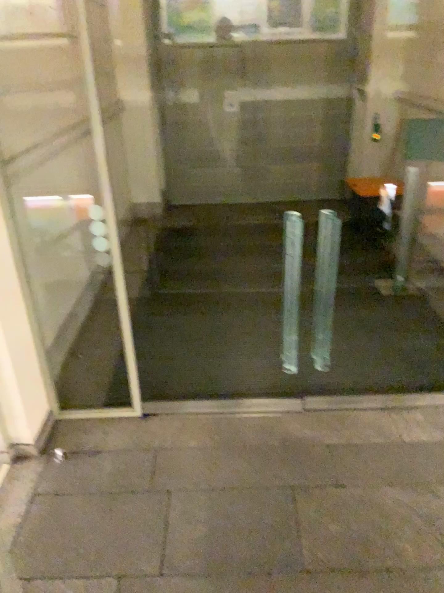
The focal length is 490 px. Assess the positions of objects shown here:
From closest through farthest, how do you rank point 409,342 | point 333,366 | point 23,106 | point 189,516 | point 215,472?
point 189,516
point 215,472
point 23,106
point 333,366
point 409,342

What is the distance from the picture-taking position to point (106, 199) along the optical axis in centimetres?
301

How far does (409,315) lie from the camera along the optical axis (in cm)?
494

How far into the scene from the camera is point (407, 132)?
4836 millimetres

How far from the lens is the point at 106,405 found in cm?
387

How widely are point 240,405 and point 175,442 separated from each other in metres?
0.57

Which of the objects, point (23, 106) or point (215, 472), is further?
point (23, 106)

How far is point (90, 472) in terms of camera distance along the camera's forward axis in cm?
325

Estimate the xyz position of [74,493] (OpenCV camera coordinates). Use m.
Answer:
(-0.93, 1.28, 3.10)

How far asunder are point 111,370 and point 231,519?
1.82 m

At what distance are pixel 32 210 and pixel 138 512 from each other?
7.66ft

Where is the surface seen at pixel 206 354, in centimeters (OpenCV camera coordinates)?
(-14, 59, 449)

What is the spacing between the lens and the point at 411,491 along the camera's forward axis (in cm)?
304

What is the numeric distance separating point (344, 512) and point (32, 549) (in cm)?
181

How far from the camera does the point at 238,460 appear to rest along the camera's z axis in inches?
130

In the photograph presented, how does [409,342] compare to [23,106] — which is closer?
[23,106]

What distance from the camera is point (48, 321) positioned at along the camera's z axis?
4598mm

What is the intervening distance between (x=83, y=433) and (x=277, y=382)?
155cm

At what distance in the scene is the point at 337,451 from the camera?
3.37m

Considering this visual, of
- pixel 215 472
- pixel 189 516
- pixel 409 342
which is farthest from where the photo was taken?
pixel 409 342

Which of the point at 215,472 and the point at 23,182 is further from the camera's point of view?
the point at 23,182

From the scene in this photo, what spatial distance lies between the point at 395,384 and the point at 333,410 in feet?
2.14

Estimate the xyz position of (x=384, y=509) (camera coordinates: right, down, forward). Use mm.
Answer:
(972, 1308, 2928)
